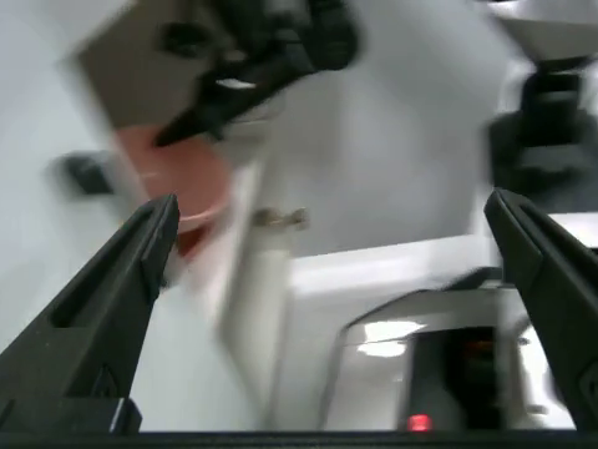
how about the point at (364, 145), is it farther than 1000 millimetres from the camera no
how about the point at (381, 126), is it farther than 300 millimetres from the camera yes
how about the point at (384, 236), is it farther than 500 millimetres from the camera yes
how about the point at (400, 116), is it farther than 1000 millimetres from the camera no
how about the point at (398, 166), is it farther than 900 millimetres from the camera no
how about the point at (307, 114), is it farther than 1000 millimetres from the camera no
